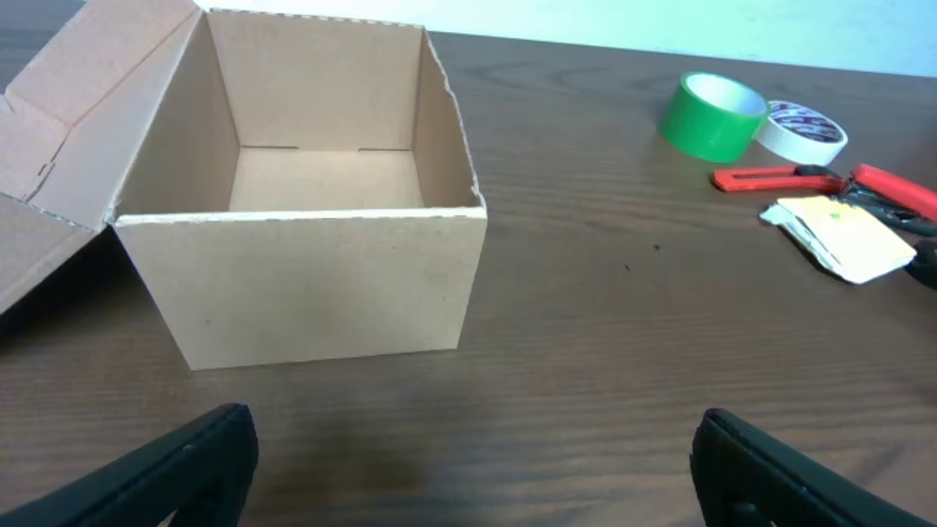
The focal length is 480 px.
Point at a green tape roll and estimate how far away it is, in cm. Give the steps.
Position in the image: (718, 114)
Opposite edges: (673, 101), (754, 134)
Apparent size = sqrt((754 - 673)**2 + (134 - 101)**2) = 87 px
True size ~ 8.0 cm
Depth = focal length * true size / apparent size = 480 * 8.0 / 87 = 44.1 cm
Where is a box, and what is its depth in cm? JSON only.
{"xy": [245, 133], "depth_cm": 34.2}
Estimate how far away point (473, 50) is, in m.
0.545
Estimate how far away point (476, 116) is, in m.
0.443
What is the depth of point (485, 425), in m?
0.236
